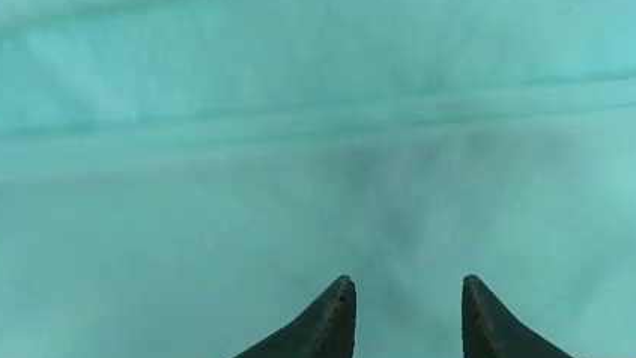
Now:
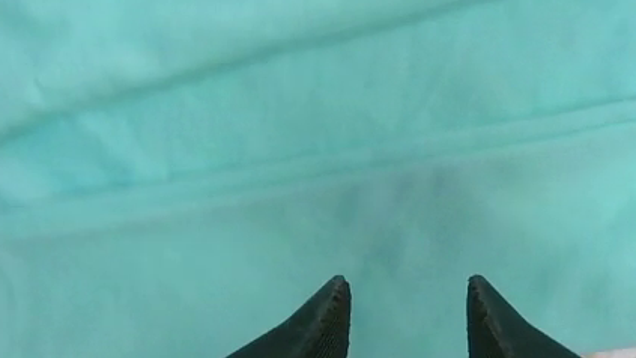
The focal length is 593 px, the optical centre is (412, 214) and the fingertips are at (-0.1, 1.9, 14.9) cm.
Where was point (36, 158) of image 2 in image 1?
out of view
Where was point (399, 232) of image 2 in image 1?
[421, 207]
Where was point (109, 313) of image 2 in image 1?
[67, 279]
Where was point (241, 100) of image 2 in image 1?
[232, 29]
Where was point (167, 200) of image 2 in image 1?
[138, 151]
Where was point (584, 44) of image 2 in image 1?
out of view
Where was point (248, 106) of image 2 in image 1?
[241, 38]
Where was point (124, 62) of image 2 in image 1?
out of view
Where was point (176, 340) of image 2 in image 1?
[148, 314]
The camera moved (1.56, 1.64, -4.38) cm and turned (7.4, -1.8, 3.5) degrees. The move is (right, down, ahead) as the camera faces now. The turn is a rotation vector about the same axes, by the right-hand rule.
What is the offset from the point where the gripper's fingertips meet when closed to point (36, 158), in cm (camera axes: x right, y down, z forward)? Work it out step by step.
Same point in image 1: out of view, so can't triangulate
Depth ≈ 26.8 cm
Right of the camera ≈ -17.2 cm
Down from the camera ≈ -2.5 cm
From the fingertips = (right, down, depth) - fingertips = (-17.2, -2.5, 26.8) - (-0.1, 1.9, 14.9) = (-17.1, -4.4, 11.9) cm
Between the fingers? no
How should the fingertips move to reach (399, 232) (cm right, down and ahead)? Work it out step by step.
Same point in image 1: (421, 207)
Lens distortion: small
Without the rotation = (421, 207) rotated by (-7.4, 1.8, -3.5) degrees = (442, 283)
Shift in y = 283 - 232 = 51 px
Pixels from centre = 283 - 214 = 69 px
Depth = (focal length · move down - pixels from centre · move ahead) / shift = (593 · 1.64 - 69 · (-4.38)) / 51 = (972.52 - (-302.22)) / 51 = 1274.74 / 51 = 25.0 cm
Right of the camera = (x - centre x) · depth / focal length = (399 - 412) · 25.0 / 593 = -0.5 cm
Down from the camera = (y - centre y) · depth / focal length = (232 - 214) · 25.0 / 593 = 0.8 cm
From the fingertips = (right, down, depth) - fingertips = (-0.5, 0.8, 25.0) - (-0.1, 1.9, 14.9) = (-0.4, -1.1, 10.1) cm
Between the fingers? no
